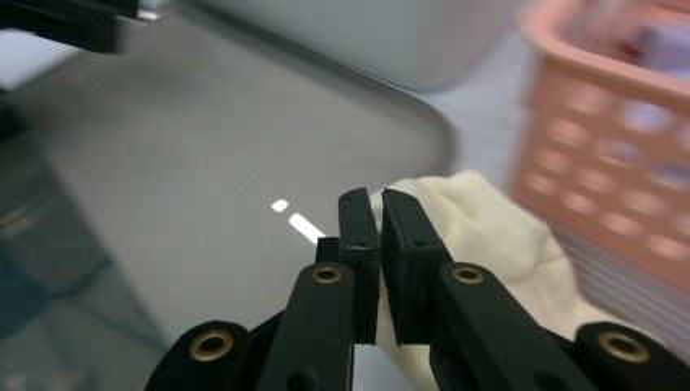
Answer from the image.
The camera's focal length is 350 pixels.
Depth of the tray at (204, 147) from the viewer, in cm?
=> 21.5cm, roughly.
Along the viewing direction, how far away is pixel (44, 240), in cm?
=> Close to 19.1cm.
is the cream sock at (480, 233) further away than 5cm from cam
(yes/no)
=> yes
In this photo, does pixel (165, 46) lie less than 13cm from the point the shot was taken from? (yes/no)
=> no
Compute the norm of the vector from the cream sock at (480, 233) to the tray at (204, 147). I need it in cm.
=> About 17.0cm apart.
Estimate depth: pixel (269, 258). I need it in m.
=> Its depth is about 0.166m.
